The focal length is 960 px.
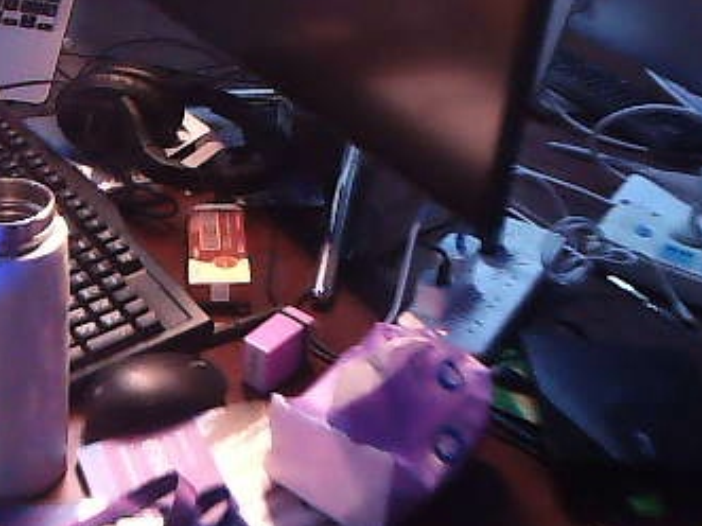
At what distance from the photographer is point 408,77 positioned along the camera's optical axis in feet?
2.370

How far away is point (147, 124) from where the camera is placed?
0.923 metres

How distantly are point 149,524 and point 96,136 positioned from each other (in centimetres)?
43.4

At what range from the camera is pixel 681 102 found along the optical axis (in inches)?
49.68

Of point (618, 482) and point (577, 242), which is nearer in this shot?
point (618, 482)

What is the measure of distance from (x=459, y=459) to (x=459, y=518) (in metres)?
0.047

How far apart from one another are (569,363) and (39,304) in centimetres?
39.4

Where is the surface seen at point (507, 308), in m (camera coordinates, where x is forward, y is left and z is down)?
(0.811, -0.132, 0.038)

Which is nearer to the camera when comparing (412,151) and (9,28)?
(412,151)

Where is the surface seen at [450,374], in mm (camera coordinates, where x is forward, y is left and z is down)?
(648, -67, 74)

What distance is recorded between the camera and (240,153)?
0.965 metres

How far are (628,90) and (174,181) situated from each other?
0.685 meters

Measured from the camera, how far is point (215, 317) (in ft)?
2.616

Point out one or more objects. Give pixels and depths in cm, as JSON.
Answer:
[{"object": "black keyboard", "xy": [111, 278], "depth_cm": 77.1}]

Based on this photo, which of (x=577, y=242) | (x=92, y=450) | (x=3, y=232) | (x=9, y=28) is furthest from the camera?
(x=9, y=28)

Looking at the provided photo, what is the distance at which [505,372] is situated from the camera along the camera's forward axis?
76.0 cm

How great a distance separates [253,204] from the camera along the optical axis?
37.06 inches

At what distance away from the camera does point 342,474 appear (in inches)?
23.45
